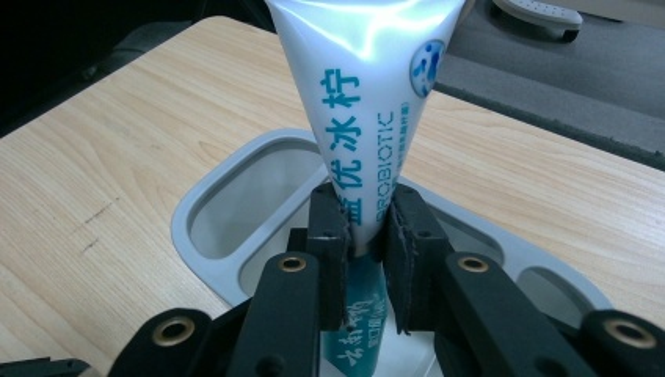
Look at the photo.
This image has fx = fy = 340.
- For this image, determine the depth of the spot at (179, 172). Answer in mm.
- Roughly 289 mm from the viewpoint.
- I need to know which of the spot at (571, 123) and the spot at (507, 126) is farther from the camera.
- The spot at (571, 123) lies farther out.
- What distance is the spot at (639, 288) from the camera at in mm?
- That's 226 mm.
- Tell me the distance from the viewpoint to the spot at (220, 19). Answer in mm.
- Somewhere near 440 mm.
